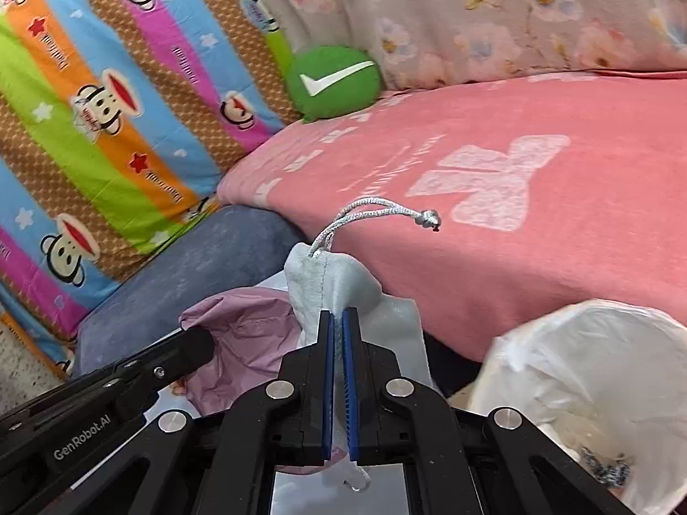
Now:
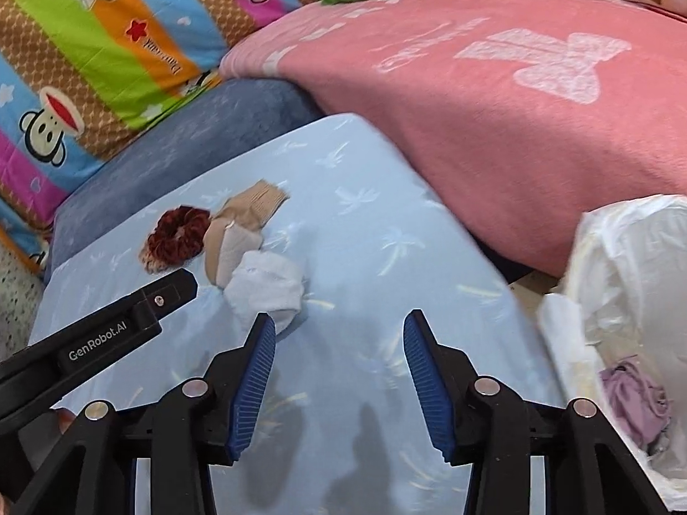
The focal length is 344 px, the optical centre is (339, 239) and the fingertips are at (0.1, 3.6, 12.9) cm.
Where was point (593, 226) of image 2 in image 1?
[500, 350]
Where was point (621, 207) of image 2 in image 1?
[532, 325]
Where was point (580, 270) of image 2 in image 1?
[486, 388]
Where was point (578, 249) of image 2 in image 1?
[485, 371]
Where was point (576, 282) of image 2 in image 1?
[481, 398]
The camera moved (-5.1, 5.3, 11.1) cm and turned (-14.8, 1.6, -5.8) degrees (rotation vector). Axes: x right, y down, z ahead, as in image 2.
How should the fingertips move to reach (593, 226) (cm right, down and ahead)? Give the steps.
Match in image 1: (500, 350)
Lens distortion: too large to triangulate
Estimated depth ≈ 20.7 cm
Right of the camera ≈ 19.1 cm
Down from the camera ≈ -1.0 cm
Offset = (right, down, depth) − fingertips = (19.1, -1.0, 20.7) − (0.1, 3.6, 12.9) = (19.0, -4.6, 7.8) cm
Between the fingers? no
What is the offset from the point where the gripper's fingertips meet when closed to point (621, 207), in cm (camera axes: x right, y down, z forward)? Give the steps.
Match in image 1: (532, 325)
Lens distortion: too large to triangulate
Estimated depth ≈ 20.6 cm
Right of the camera ≈ 22.7 cm
Down from the camera ≈ -2.6 cm
Offset = (right, down, depth) − fingertips = (22.7, -2.6, 20.6) − (0.1, 3.6, 12.9) = (22.6, -6.2, 7.7) cm
Between the fingers? no
